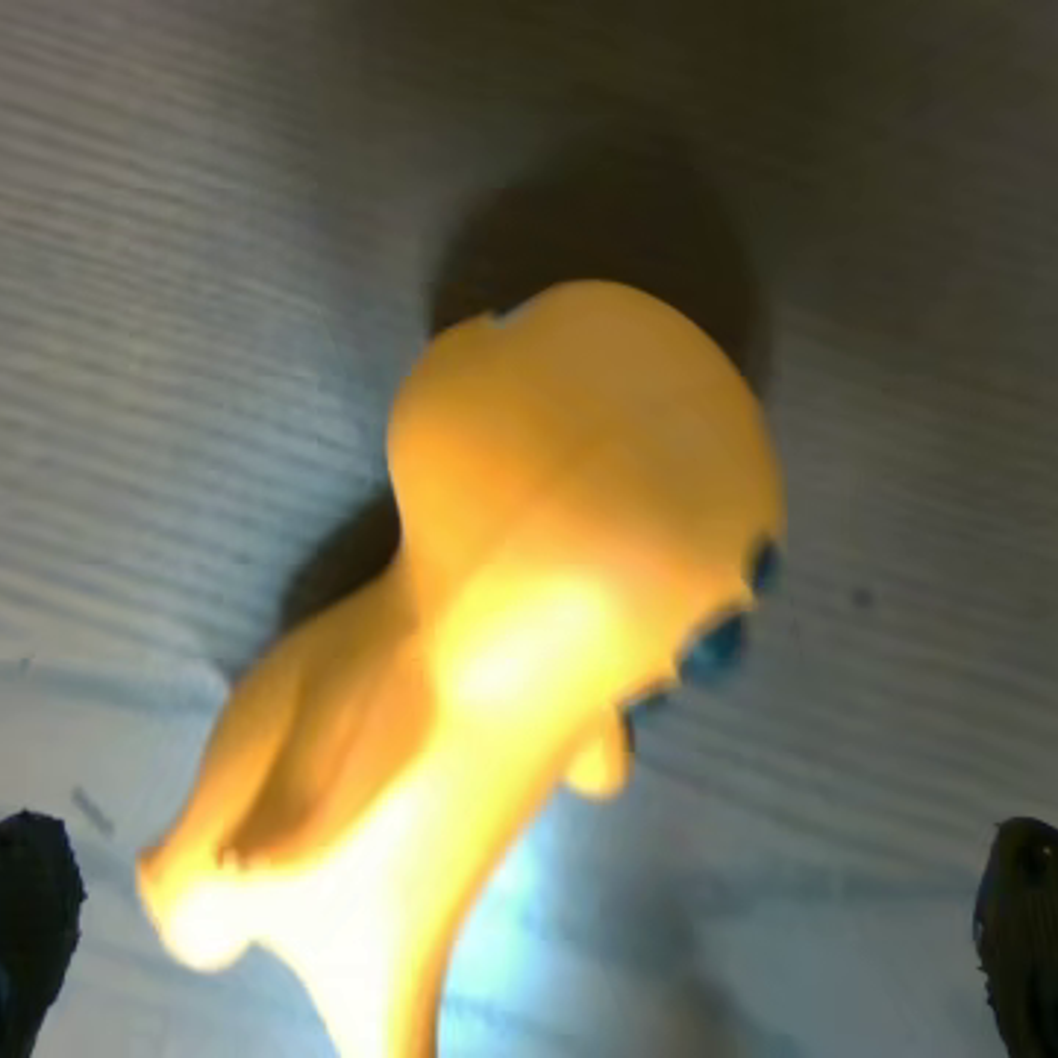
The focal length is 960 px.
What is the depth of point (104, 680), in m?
0.217
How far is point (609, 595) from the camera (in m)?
0.138
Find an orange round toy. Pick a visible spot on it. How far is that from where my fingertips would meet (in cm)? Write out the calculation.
Where the fingertips would meet: pixel (503, 868), depth: about 9.5 cm
Orange round toy: pixel (580, 454), depth: about 13.6 cm
Forward = object depth - fingertip depth = 13.6 - 9.5 = 4.1 cm
Right of the fingertips: about 1.1 cm
Down from the fingertips: about -4.5 cm
Total distance = sqrt(forward^2 + right^2 + down^2) = sqrt(4.1^2 + 1.1^2 + (-4.5)^2) = 6.2 cm
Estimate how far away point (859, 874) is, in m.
0.224
